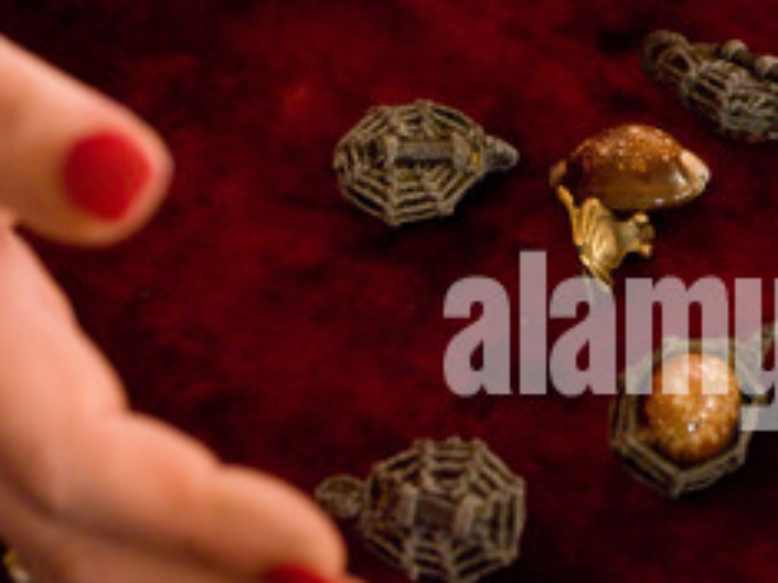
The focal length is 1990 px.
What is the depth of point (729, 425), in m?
0.36
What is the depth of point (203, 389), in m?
0.38
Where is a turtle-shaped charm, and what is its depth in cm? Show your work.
Position in the image: (435, 511)
Opposite edges: (316, 495), (524, 521)
Apparent size = sqrt((524 - 316)^2 + (521 - 495)^2) = 210 px
Real size ≈ 3.7 cm
Distance from the camera = focal length * real size / apparent size = 1990 * 3.7 / 210 = 35.1 cm
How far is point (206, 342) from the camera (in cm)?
38.2
